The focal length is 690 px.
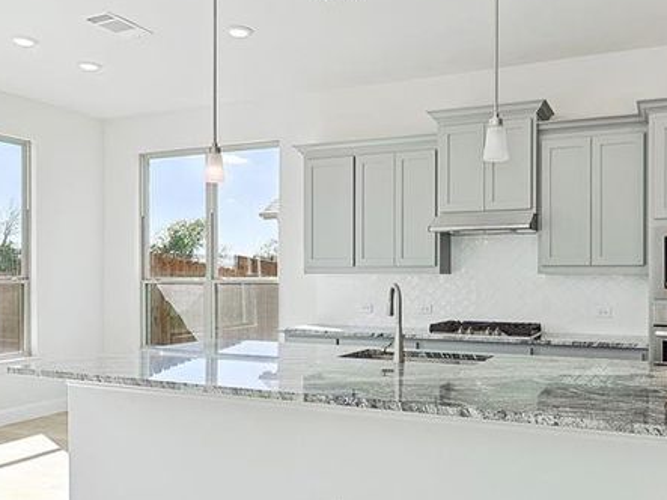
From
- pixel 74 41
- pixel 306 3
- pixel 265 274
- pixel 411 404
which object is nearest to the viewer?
pixel 411 404

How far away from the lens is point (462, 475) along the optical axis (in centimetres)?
238

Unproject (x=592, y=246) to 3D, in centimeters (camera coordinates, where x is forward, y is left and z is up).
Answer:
(452, -173, 2)

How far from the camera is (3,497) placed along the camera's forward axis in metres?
4.04

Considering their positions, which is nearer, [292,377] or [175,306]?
[292,377]

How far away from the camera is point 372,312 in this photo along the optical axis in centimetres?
567

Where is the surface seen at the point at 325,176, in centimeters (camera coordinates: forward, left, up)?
(556, 5, 57)

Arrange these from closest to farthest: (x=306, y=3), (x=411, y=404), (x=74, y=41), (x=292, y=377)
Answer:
(x=411, y=404) < (x=292, y=377) < (x=306, y=3) < (x=74, y=41)

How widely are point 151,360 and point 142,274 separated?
3.98 m

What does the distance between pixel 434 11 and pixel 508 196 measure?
1351 mm

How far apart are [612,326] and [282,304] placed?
9.09ft

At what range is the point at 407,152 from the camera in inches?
205

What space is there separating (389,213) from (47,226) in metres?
3.28

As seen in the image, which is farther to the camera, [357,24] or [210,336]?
[210,336]

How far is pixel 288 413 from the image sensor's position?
271cm

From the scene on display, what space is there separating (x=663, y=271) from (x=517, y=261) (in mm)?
1185

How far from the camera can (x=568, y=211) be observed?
15.1 feet

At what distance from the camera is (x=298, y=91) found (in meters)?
5.99

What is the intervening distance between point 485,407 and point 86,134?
5.95 meters

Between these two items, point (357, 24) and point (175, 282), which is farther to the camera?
point (175, 282)

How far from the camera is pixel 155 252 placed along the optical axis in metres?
6.91

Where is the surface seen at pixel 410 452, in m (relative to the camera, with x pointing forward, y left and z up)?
(2.47, -0.28, -0.74)

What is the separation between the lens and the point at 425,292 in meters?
5.48
